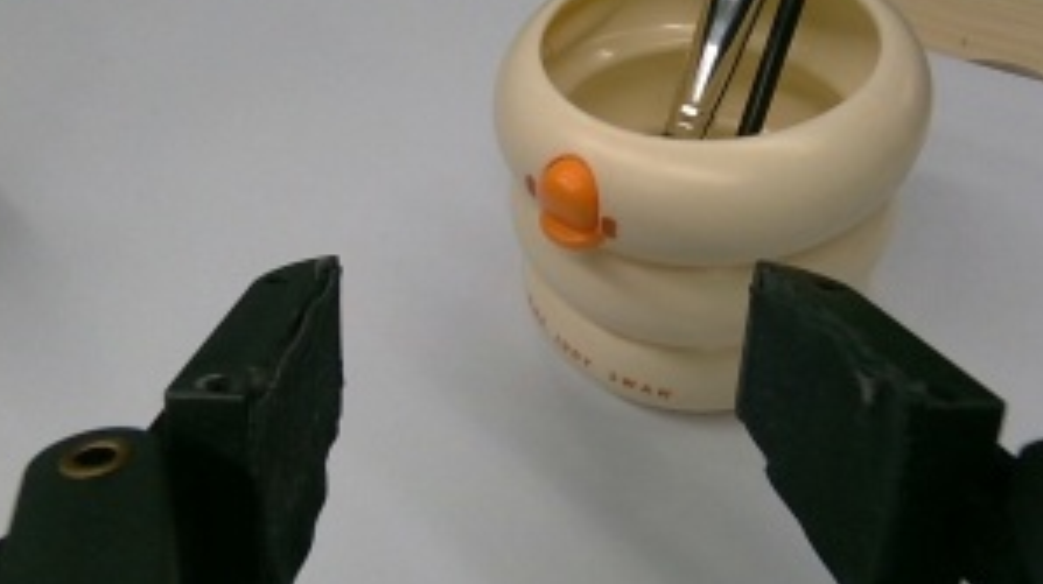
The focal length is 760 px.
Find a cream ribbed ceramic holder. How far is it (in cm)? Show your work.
Pixel: (652, 211)
Edges: (501, 152), (886, 209)
Size in the image = sqrt((886 - 501)^2 + (209 - 152)^2) = 389 px
Real size: about 8.8 cm
Depth = focal length * real size / size in the image = 760 * 8.8 / 389 = 17.2 cm
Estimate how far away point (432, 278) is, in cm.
27.4
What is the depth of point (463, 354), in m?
0.249
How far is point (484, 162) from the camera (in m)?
0.309
